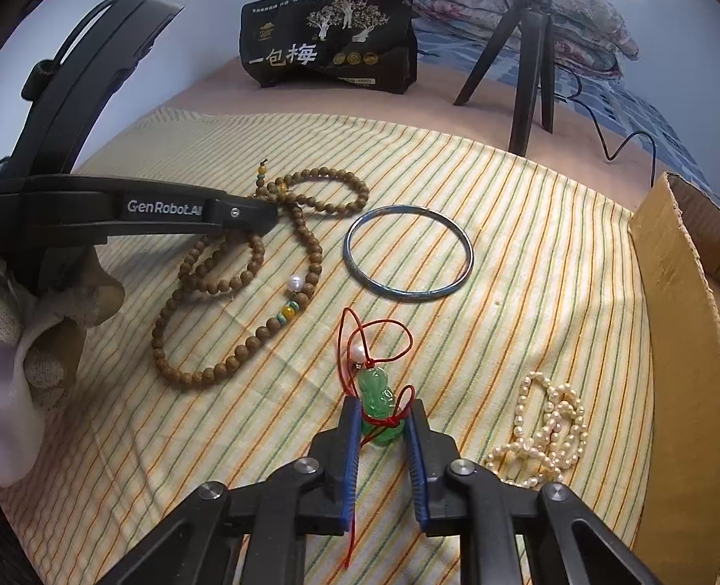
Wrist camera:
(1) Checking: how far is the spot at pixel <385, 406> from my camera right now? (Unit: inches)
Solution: roughly 4.6 inches
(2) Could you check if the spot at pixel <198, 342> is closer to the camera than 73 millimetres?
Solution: no
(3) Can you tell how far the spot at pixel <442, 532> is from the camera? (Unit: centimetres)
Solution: roughly 5.8 centimetres
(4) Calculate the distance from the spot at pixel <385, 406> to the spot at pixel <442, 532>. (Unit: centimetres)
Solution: roughly 6.0 centimetres
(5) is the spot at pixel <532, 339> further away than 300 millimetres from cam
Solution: no
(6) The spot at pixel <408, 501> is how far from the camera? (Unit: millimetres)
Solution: roughly 98 millimetres
